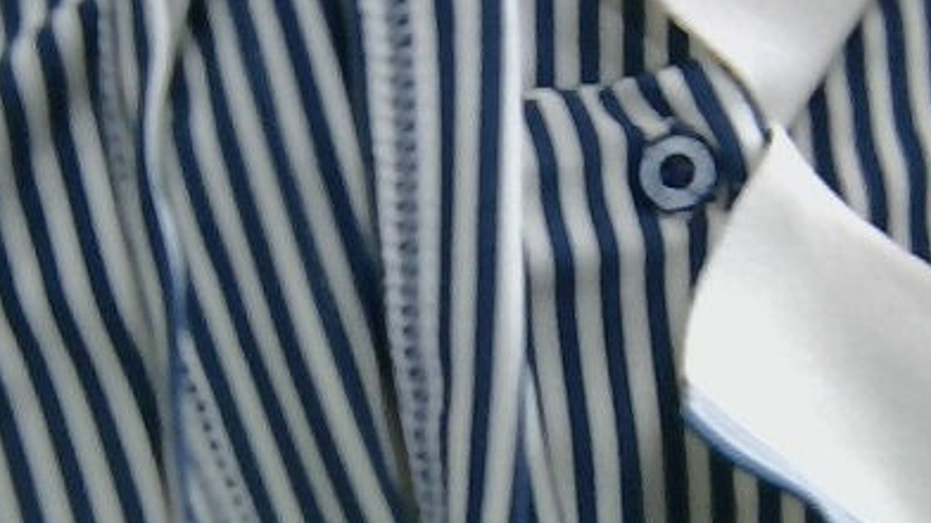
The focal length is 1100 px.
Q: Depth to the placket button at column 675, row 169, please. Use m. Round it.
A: approximately 0.15 metres
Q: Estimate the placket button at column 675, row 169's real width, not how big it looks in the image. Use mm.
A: approximately 10 millimetres
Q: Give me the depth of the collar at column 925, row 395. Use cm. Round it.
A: approximately 14 centimetres
